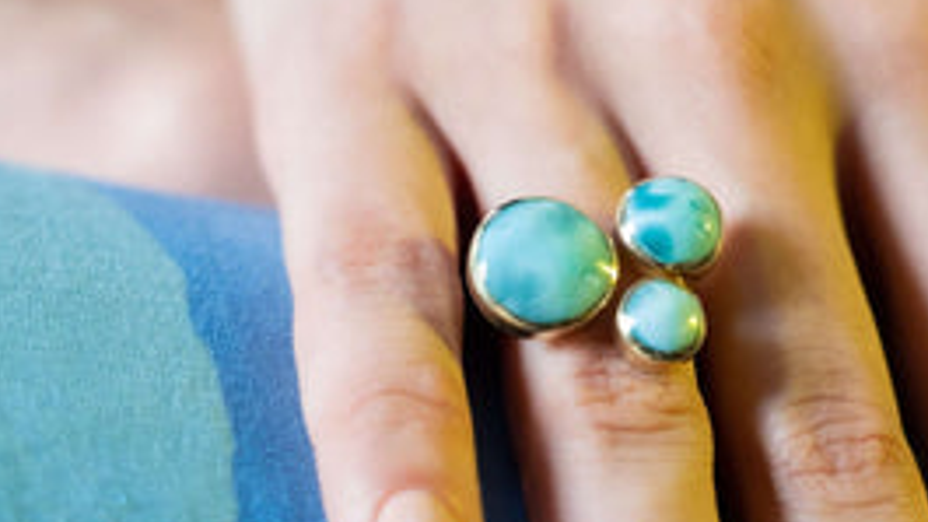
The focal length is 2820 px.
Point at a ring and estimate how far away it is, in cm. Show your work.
Location: (586, 268)
Edges: (467, 271), (716, 261)
Size in pixels = sqrt((716 - 467)^2 + (271 - 261)^2) = 249 px
True size ≈ 2.1 cm
Distance = focal length * true size / size in pixels = 2820 * 2.1 / 249 = 23.8 cm
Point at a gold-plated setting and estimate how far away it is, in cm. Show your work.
Location: (541, 268)
Edges: (467, 257), (618, 278)
Size in pixels = sqrt((618 - 467)^2 + (278 - 257)^2) = 152 px
True size ≈ 1.3 cm
Distance = focal length * true size / size in pixels = 2820 * 1.3 / 152 = 24.1 cm
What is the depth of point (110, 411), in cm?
22.6
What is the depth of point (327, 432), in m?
0.230
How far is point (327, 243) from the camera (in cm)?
24.6
